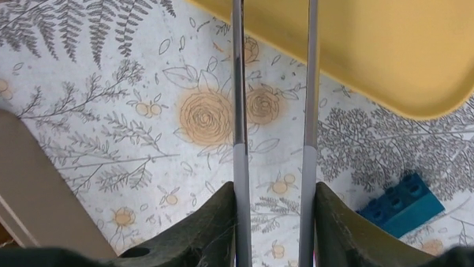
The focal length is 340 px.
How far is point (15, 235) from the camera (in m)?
0.227
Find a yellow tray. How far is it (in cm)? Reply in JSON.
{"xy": [423, 13], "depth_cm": 21.6}
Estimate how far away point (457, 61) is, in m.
0.226
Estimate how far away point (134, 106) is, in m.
0.250
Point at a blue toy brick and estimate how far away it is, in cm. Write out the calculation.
Location: (407, 206)
Opposite edges: (386, 189), (413, 229)
Apparent span = √((413 − 386)² + (229 − 189)²) = 48 px
Real span ≈ 3.4 cm
Distance from the camera = focal length × real span / apparent span = 340 × 3.4 / 48 = 24.1 cm
